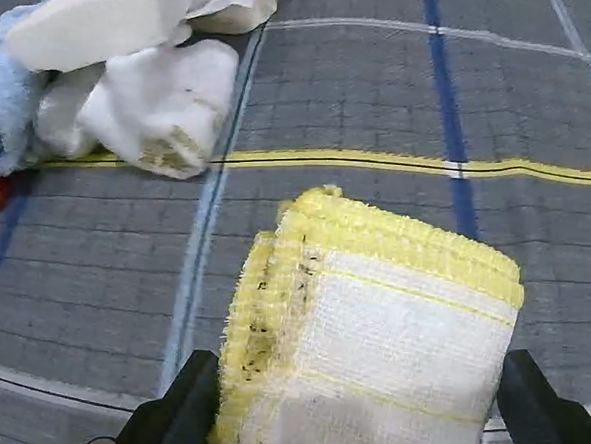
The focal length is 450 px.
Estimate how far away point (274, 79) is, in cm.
21.8
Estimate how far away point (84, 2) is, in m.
0.129
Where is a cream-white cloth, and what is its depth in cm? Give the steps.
Location: (372, 324)
Edge pixels: (230, 309), (495, 392)
Apparent size = sqrt((495 - 230)^2 + (392 - 309)^2) = 278 px
Actual size: about 6.6 cm
Depth = focal length * actual size / apparent size = 450 * 6.6 / 278 = 10.7 cm
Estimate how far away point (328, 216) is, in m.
0.104
